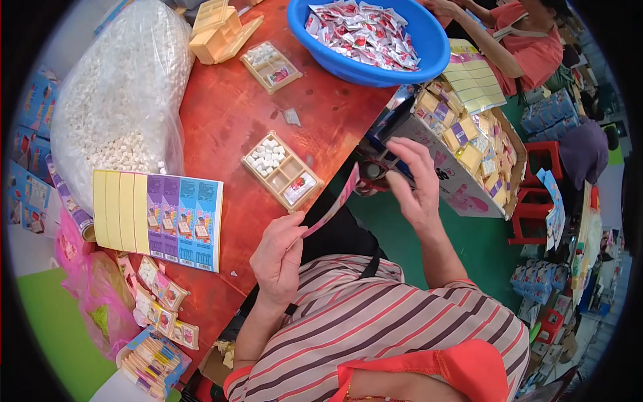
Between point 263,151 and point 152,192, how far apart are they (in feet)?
0.798

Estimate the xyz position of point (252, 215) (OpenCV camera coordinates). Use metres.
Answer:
(-0.125, 0.021, 0.356)

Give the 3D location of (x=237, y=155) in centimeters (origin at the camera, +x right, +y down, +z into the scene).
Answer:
(-15.9, -9.1, 35.5)

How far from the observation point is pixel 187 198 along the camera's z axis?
1.067 feet

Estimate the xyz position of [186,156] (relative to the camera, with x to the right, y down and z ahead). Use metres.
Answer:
(-0.278, -0.097, 0.348)

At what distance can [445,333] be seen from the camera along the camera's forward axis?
16.8cm

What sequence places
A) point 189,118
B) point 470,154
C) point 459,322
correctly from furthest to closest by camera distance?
point 470,154 → point 189,118 → point 459,322

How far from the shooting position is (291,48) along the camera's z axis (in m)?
0.363

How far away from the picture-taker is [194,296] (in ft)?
1.140

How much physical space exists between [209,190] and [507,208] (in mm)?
921

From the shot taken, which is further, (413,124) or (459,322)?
(413,124)

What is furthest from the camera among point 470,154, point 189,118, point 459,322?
point 470,154

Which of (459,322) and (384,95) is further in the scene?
(384,95)

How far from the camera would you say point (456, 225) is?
1.316m

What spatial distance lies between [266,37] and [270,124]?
0.809ft

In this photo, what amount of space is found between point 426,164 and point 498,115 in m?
0.711

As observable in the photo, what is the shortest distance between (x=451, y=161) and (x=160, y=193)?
2.469 ft

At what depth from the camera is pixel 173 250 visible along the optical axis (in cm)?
32.8

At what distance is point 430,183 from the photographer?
0.235 metres

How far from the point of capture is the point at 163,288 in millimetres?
323

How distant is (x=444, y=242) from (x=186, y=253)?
0.462 metres

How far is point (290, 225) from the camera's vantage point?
248 millimetres

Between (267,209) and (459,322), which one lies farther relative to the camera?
(267,209)
